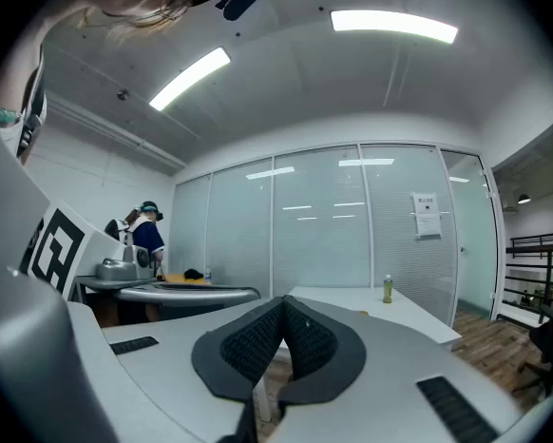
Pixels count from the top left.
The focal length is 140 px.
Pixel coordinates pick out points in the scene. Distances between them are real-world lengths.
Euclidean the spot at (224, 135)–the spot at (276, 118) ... 0.96 metres
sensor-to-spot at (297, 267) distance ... 1.51 metres
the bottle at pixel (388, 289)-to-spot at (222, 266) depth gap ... 1.04 metres
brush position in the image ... not in the image
